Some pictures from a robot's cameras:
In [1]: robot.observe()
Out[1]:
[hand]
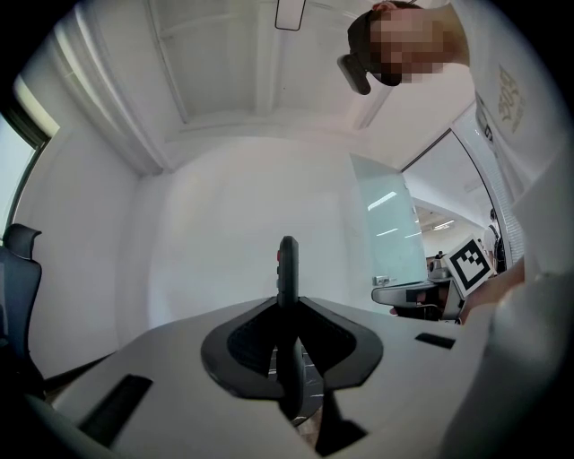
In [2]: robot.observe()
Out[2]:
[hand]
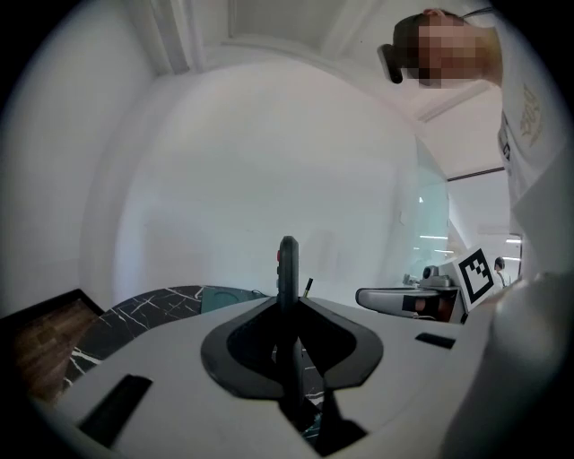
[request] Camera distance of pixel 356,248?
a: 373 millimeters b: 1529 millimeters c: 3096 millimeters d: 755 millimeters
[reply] d
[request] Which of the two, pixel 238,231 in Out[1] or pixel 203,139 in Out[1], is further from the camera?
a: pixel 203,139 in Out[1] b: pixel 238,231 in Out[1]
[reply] a
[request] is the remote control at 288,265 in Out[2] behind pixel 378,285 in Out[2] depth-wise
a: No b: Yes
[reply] a
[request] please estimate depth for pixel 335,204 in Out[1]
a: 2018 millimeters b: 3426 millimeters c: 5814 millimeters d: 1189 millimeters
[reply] d
